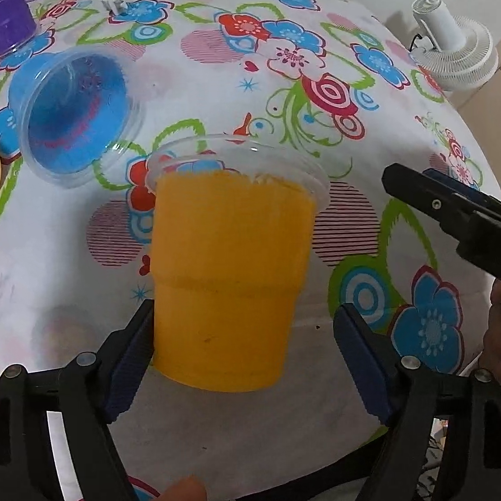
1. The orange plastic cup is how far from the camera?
Around 3.3 inches
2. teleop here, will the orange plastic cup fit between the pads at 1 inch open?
No
